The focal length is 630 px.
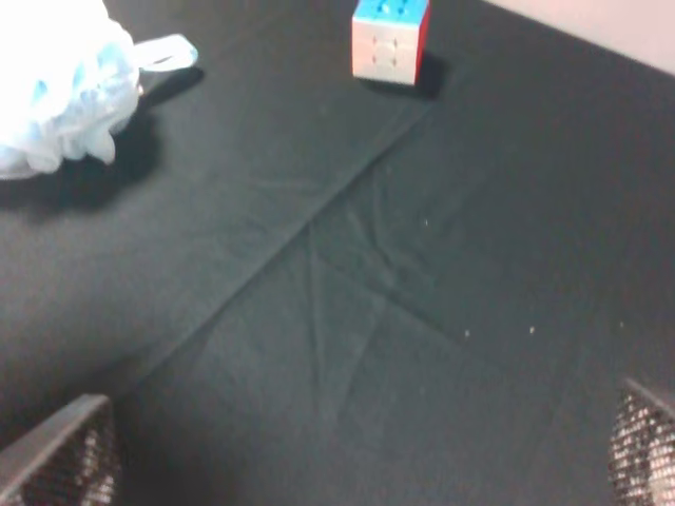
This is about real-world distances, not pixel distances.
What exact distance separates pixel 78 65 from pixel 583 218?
0.382 metres

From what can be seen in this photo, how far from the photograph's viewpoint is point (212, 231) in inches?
17.94

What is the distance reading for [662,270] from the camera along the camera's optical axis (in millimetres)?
440

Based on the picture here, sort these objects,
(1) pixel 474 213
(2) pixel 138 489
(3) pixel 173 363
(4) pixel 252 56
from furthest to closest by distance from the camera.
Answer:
(4) pixel 252 56
(1) pixel 474 213
(3) pixel 173 363
(2) pixel 138 489

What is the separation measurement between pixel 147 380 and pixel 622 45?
0.516m

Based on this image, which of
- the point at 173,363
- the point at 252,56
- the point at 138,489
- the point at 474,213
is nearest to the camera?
the point at 138,489

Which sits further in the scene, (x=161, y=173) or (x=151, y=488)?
(x=161, y=173)

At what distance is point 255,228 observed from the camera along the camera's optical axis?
459 mm

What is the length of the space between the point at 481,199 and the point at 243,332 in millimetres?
206

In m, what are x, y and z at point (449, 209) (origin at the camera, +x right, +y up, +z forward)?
(0.085, 0.036, 0.472)

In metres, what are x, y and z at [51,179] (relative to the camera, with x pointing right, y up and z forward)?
(-0.216, 0.059, 0.487)

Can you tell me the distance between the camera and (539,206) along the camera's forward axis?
0.476 metres

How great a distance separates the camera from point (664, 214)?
0.473 meters

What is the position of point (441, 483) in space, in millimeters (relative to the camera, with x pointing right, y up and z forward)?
(57, -122, 344)

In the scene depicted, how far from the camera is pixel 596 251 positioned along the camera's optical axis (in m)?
0.449

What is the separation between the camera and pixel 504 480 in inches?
13.61

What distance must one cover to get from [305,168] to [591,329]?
238 millimetres

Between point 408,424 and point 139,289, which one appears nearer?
point 408,424

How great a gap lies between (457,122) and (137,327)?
0.306m

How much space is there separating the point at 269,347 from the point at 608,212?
26.9cm

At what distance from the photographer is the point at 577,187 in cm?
48.9

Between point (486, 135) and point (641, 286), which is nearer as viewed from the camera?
point (641, 286)

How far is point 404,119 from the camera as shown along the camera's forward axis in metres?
0.537
